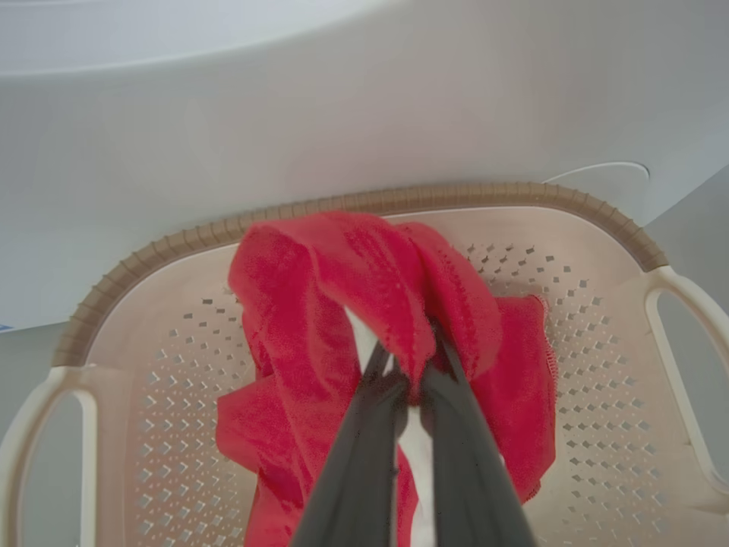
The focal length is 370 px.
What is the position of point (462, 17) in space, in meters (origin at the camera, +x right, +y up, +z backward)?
(0.038, 0.098, -0.141)

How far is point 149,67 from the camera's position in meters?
0.144

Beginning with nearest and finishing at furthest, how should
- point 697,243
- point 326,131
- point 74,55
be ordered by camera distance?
point 74,55, point 326,131, point 697,243

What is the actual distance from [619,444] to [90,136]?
283 millimetres

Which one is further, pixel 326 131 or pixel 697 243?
pixel 697 243

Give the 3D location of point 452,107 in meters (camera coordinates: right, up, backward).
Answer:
(0.045, 0.084, -0.185)

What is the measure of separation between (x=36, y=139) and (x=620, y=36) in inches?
10.11

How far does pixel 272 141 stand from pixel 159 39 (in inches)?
2.42

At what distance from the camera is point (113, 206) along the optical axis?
21.6 centimetres

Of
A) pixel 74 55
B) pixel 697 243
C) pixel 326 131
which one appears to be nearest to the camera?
pixel 74 55

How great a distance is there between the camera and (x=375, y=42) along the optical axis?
0.146 m

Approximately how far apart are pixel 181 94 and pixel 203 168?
0.157 feet

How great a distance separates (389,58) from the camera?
0.504 ft

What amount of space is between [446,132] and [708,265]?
13.92 inches

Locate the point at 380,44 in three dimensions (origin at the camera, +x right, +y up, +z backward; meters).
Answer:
(0.007, 0.089, -0.148)

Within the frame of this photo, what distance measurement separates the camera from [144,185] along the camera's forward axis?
0.671 ft

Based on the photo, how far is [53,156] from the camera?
0.580ft

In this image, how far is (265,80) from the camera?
156 mm

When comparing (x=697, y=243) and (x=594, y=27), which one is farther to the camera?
(x=697, y=243)

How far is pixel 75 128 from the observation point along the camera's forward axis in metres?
0.164

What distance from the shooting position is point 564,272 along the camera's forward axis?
0.633 ft

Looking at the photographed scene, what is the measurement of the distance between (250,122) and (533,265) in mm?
162
